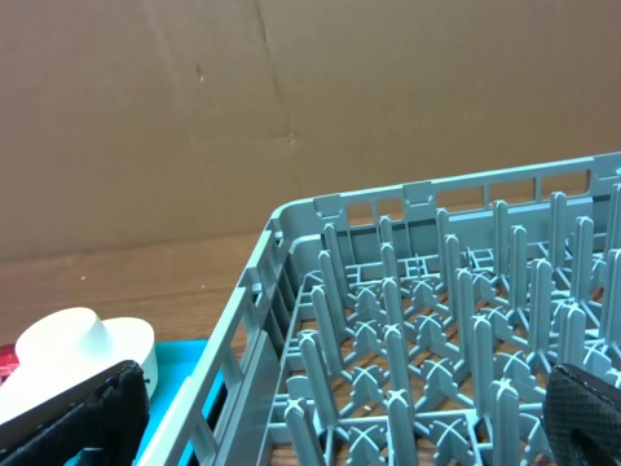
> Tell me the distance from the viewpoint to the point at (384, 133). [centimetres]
about 57.2 centimeters
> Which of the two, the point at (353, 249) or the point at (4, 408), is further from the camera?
the point at (353, 249)
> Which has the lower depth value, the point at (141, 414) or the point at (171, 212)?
the point at (141, 414)
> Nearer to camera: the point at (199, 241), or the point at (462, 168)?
the point at (462, 168)
